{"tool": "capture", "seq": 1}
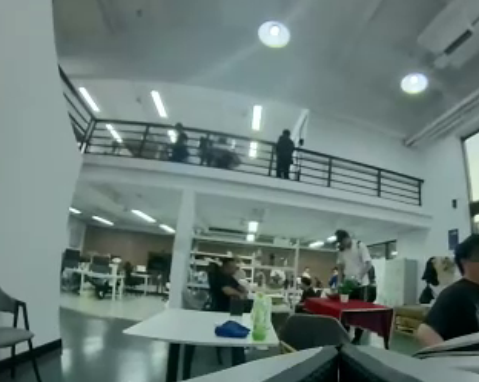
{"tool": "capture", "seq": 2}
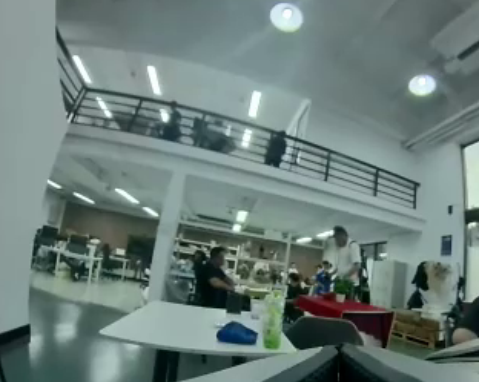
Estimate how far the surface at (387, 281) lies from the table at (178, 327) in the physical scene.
554 centimeters
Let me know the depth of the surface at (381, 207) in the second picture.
426 centimeters
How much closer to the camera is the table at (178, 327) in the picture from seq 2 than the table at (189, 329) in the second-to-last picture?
18 centimeters
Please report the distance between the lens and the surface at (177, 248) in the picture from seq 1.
404 centimeters
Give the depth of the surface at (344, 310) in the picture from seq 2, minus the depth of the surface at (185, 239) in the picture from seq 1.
-236 centimeters
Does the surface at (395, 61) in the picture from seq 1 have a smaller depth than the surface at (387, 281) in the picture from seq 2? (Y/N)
Y
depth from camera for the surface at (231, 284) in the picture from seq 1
313 centimeters
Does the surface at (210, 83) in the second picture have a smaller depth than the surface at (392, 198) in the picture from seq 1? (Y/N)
N
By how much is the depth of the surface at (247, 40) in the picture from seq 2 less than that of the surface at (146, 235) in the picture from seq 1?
225 centimeters
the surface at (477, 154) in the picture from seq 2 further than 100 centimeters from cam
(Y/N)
Y
